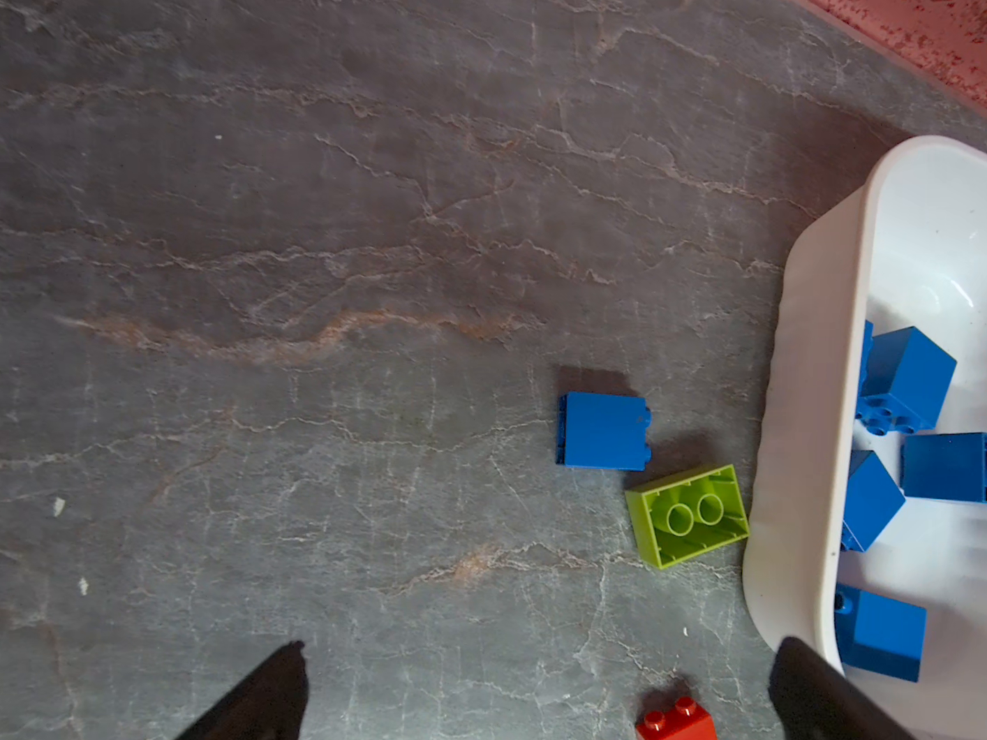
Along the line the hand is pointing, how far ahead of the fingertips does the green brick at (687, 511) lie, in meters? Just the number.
0.107
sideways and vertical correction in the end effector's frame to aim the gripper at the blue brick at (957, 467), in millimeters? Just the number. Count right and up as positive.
[+211, -46]
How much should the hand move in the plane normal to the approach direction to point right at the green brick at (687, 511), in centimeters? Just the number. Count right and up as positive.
[+6.8, -5.0]
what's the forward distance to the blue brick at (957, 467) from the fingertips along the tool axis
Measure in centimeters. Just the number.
13.2
